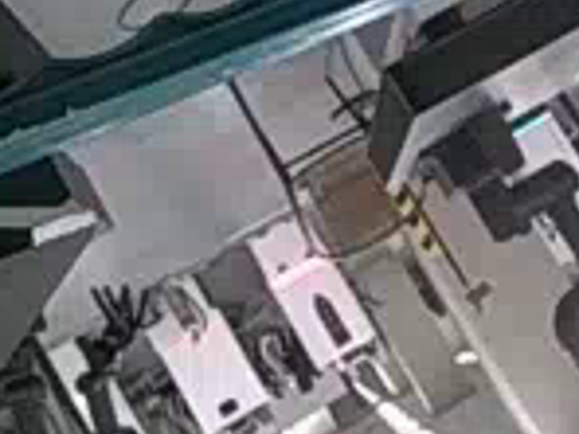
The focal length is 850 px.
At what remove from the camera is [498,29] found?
1382 millimetres

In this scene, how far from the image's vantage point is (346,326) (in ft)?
19.86

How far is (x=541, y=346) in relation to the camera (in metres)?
5.11

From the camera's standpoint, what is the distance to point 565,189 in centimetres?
167.1

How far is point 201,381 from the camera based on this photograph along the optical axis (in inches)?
235.48

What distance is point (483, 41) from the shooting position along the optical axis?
1.38 m

